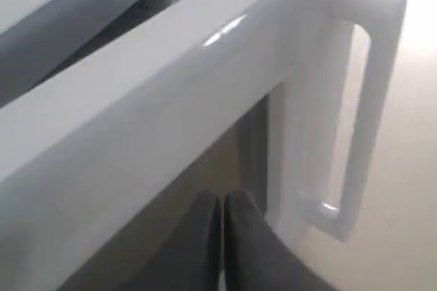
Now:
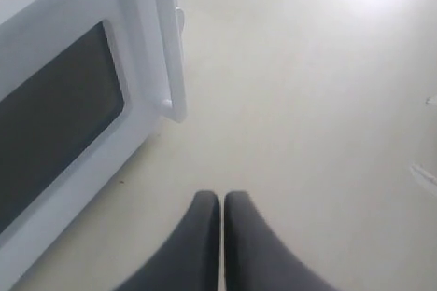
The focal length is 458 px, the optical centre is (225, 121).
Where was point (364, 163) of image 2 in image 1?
out of view
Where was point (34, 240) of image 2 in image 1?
out of view
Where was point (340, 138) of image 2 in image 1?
out of view
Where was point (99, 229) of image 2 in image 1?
out of view
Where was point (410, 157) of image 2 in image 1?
out of view
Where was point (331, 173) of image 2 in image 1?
out of view
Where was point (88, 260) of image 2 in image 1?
out of view
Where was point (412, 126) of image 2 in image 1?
out of view
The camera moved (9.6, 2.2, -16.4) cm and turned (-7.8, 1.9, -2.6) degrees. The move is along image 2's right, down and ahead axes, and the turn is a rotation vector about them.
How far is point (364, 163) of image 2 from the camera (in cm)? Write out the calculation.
In image 1: out of view, so can't triangulate
Depth ~ 53.3 cm
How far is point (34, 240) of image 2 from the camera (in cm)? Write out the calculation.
In image 1: out of view, so can't triangulate
Depth ~ 44.1 cm
